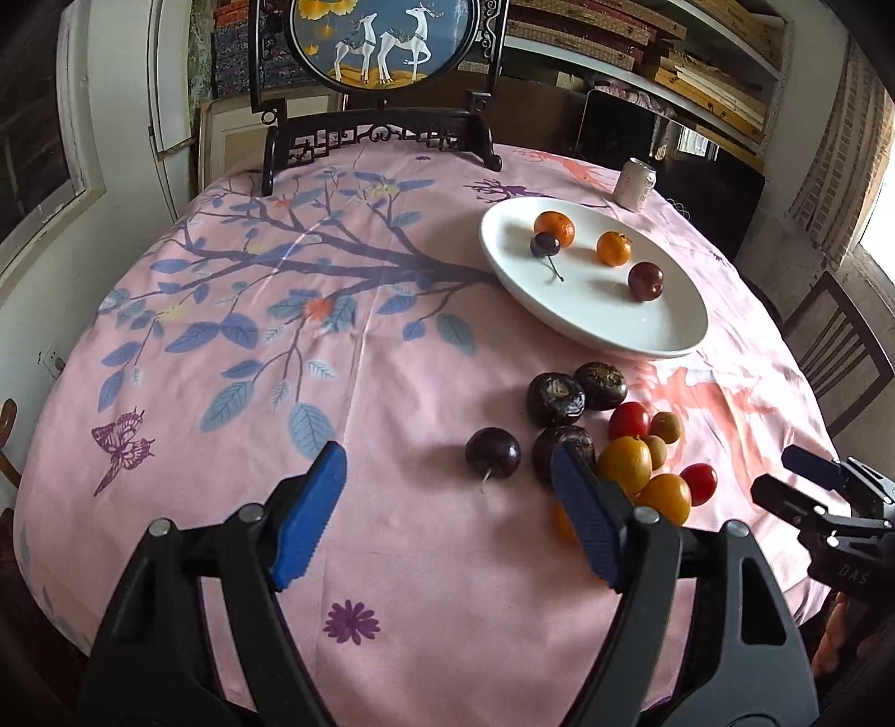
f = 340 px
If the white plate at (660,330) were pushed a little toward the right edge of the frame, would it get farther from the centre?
yes
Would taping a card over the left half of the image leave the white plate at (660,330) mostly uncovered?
yes
